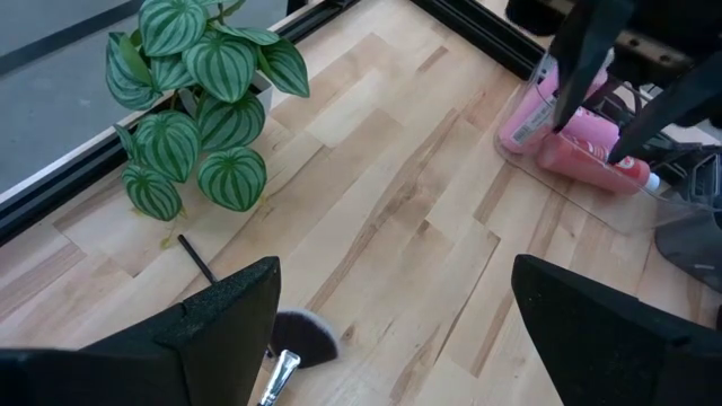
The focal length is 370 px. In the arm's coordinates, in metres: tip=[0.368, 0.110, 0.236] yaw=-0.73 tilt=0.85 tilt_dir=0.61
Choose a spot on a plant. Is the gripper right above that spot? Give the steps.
Plant: at (204, 55)
Going straight down, the gripper lands at: (308, 351)
Error right in the picture ≈ -0.108 m
Error up in the picture ≈ 0.201 m
Picture right, in the arm's axes = (cos(yaw), sin(yaw)) = (cos(-0.73), sin(-0.73)) = (0.745, -0.667)
Picture up, in the arm's axes = (-sin(yaw), cos(yaw)) = (0.667, 0.745)
Move = error right × picture right + error up × picture up = -0.108 × (0.745, -0.667) + 0.201 × (0.667, 0.745) = (0.054, 0.222) m
Goal = tip + move = (0.368, 0.110) + (0.054, 0.222) = (0.422, 0.332) m
Length of the move = √(0.054² + 0.222²) = 0.228 m
Lined up (within 0.02 m)? 0.228 ≥ 0.02, so no
